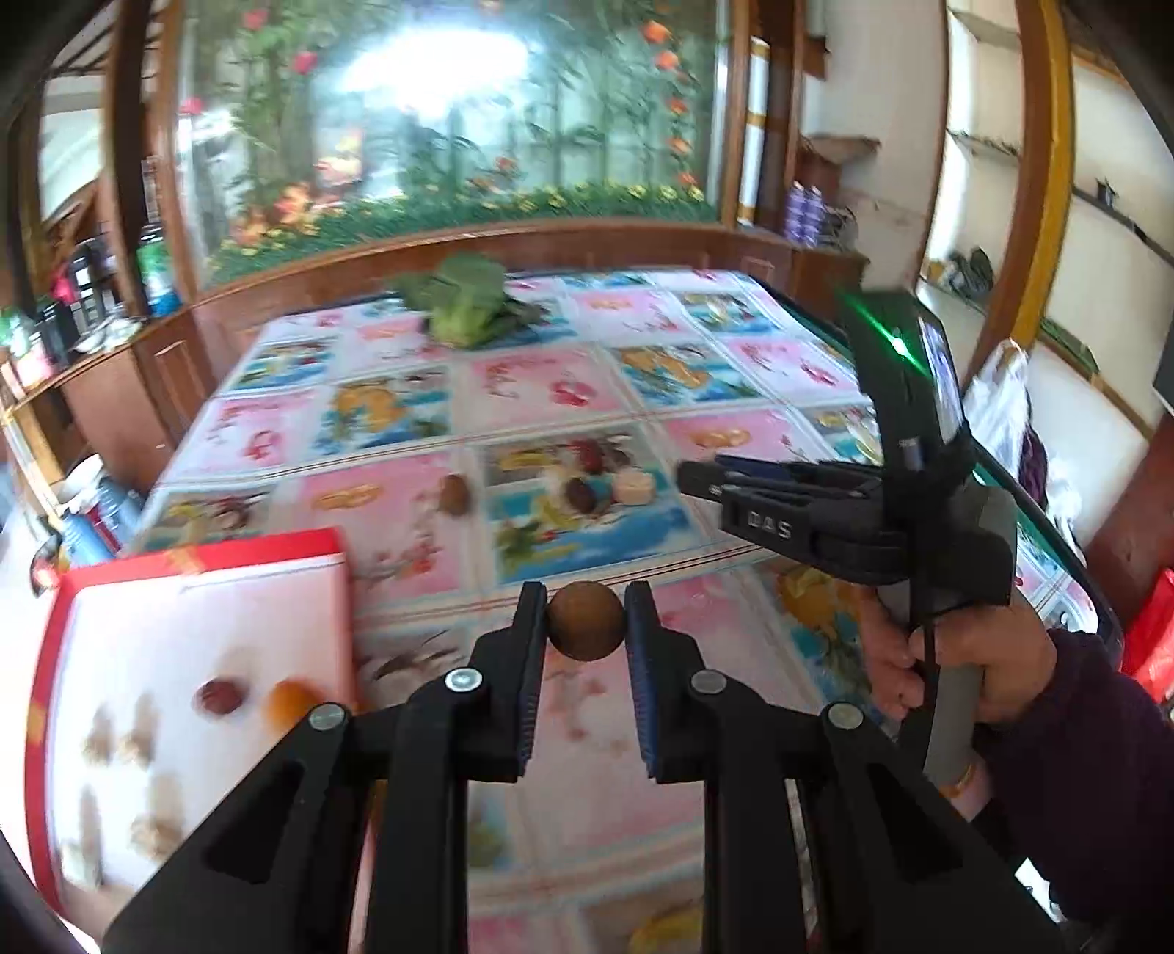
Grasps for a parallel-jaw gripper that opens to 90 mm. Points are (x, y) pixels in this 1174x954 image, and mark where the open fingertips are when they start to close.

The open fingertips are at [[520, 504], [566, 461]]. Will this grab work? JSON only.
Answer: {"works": false, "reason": "misses"}

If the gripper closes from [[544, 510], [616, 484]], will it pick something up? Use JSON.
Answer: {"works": false, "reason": "slips"}

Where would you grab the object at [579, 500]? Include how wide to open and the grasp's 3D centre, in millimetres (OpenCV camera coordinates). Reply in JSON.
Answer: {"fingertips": [[564, 514], [593, 480]], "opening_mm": 37, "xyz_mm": [-2, 8, 288]}

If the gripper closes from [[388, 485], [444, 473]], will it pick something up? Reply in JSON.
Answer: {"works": false, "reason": "misses"}

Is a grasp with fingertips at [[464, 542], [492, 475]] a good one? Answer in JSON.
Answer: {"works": false, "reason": "slips"}

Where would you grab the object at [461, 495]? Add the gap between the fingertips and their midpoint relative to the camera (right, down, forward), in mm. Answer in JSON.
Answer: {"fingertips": [[426, 509], [487, 495]], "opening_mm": 40, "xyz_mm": [-79, 12, 278]}

